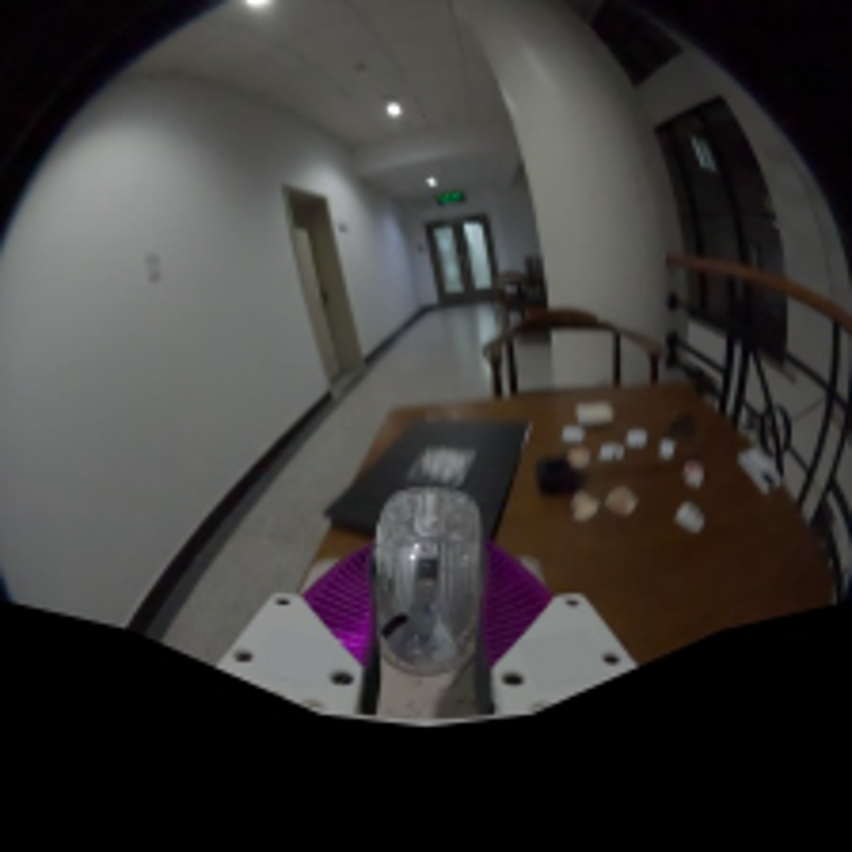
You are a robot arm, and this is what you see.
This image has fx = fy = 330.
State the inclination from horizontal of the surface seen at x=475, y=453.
3 deg

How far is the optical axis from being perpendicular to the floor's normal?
27 deg

